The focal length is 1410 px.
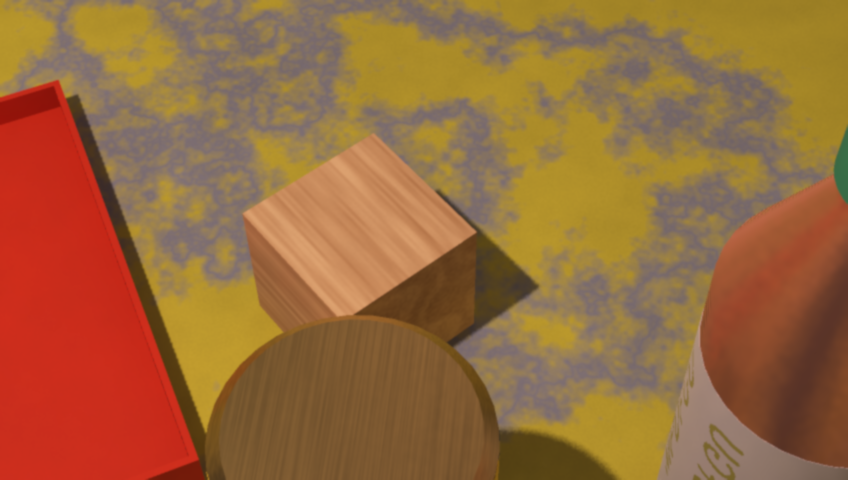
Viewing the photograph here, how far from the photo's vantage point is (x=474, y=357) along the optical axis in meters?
0.492

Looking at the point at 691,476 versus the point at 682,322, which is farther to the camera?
the point at 682,322

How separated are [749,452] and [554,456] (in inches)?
5.11

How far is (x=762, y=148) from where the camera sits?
546 mm

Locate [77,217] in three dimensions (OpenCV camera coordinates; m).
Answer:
(-0.129, -0.008, 0.526)

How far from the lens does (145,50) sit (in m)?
0.581

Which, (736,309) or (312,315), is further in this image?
(312,315)

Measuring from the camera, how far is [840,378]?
1.028ft

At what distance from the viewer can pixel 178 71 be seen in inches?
22.57

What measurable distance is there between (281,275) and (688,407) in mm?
152

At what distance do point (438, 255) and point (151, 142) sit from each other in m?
0.156

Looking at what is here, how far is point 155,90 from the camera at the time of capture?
1.862 feet

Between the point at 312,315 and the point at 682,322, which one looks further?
the point at 682,322

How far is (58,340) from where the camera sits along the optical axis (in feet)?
1.622

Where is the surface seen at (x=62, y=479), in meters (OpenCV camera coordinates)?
(-0.118, 0.079, 0.463)

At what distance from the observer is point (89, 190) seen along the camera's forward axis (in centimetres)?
53.4

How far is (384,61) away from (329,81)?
2.5 centimetres
